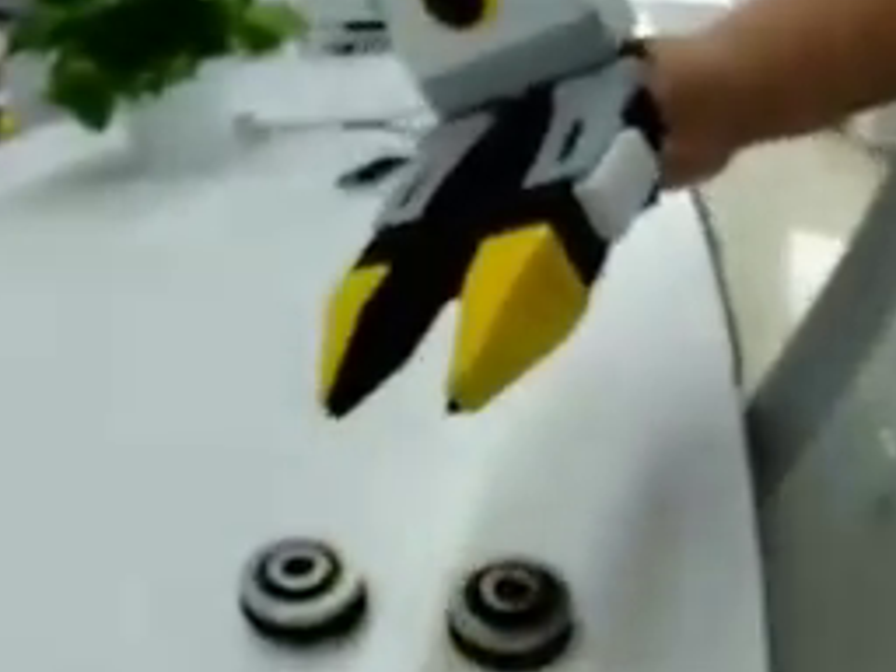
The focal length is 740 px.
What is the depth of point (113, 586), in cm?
26.6
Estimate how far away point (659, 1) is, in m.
4.301
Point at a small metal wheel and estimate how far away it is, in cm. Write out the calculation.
Location: (512, 621)
Opposite edges: (449, 614), (572, 614)
Span in the image = 572 − 449 = 123 px
Actual span ≈ 4.0 cm
Distance from the camera = focal length × actual span ÷ span in the image = 740 × 4.0 ÷ 123 = 24.1 cm
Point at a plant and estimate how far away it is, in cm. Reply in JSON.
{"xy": [131, 15], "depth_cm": 72.5}
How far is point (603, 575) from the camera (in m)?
0.265
